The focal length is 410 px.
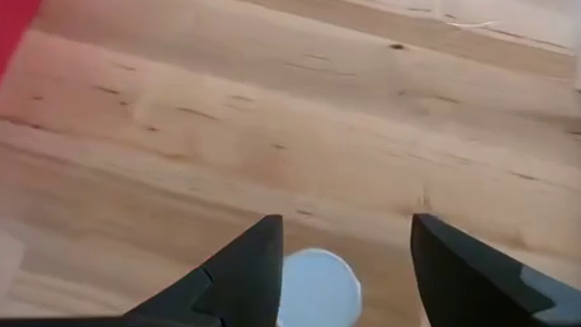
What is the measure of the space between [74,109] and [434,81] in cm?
16.7

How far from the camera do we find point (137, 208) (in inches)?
7.07

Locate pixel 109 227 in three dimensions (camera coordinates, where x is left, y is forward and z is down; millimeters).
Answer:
(76, 178, 27)

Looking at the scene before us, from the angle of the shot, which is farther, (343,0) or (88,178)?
(343,0)

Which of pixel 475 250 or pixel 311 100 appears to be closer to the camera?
pixel 475 250

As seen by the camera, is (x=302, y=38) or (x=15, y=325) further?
(x=302, y=38)

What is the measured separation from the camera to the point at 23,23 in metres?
0.20

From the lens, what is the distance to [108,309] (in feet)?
0.55

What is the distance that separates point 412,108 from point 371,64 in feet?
0.10

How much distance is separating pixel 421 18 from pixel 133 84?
0.468 feet

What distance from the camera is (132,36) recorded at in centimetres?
20.3

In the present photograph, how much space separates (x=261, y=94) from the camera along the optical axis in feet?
0.63

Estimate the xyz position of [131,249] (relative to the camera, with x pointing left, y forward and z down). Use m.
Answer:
(0.066, 0.175, 0.035)

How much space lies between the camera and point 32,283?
17.3 cm

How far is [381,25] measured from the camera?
200 mm

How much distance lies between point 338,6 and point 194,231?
0.13m

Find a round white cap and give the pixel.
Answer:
(316,294)

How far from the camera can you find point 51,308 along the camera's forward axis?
0.556ft
